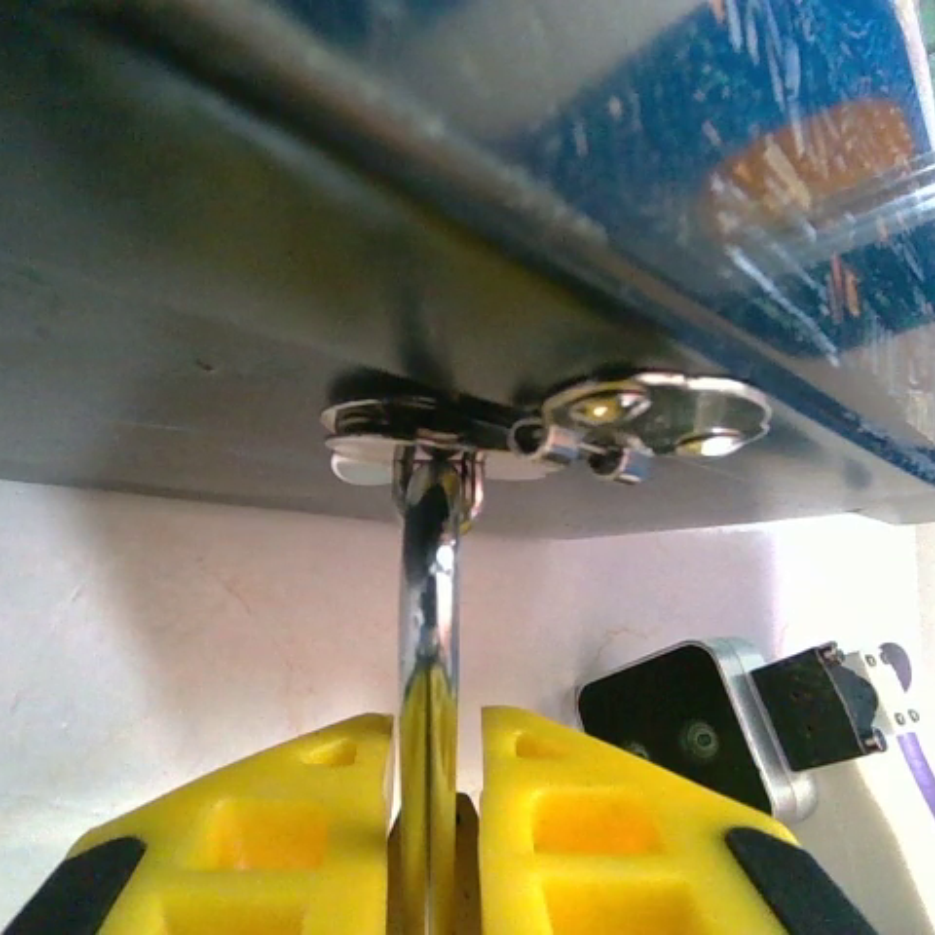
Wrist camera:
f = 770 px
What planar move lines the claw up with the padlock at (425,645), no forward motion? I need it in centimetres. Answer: 0.1 cm to the left, 2.5 cm up
